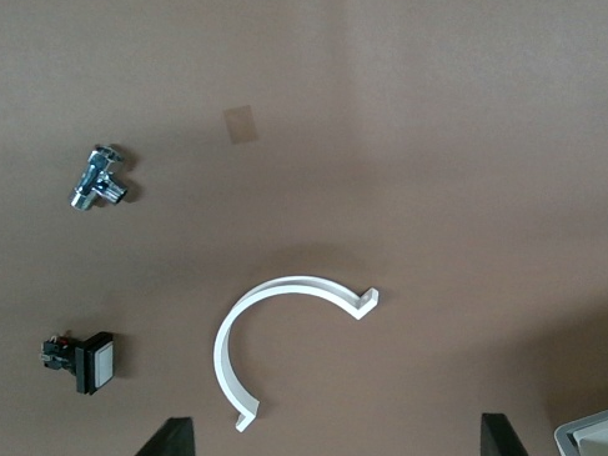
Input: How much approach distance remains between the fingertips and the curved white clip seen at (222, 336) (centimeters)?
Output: Roughly 28.1 cm.
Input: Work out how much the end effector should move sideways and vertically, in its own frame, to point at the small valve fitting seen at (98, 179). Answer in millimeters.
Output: The gripper should go 219 mm left and 93 mm up.
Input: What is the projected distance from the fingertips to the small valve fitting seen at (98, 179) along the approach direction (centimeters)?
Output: 24.7 cm forward.
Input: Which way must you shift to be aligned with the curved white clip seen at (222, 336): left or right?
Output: Hmm, left.
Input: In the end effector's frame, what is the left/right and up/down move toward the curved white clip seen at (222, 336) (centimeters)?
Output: In the gripper's own frame, pointing the fingers straight at the curved white clip seen at (222, 336) calls for a shift of 12.8 cm left and 5.1 cm down.
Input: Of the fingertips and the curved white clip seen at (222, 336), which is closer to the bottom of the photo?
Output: The fingertips are nearer the bottom of the photo than the curved white clip seen at (222, 336).
